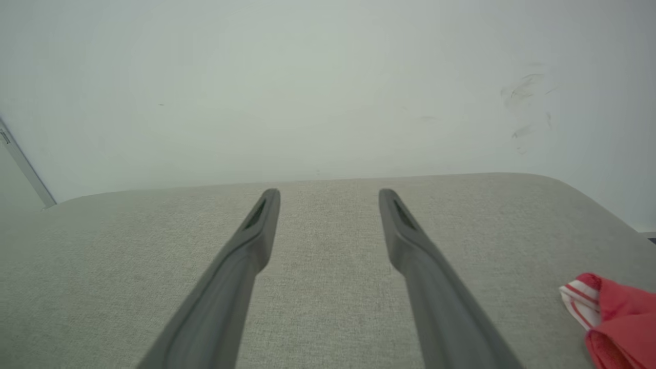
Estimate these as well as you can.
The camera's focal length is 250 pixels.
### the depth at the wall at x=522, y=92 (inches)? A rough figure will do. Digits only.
20

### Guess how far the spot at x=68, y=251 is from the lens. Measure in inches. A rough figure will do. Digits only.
14

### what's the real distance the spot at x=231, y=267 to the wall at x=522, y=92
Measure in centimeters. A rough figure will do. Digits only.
66

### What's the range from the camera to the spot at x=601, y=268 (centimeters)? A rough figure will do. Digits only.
24

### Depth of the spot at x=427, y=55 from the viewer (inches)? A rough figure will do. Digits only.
20

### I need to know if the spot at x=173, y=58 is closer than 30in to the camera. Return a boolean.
True

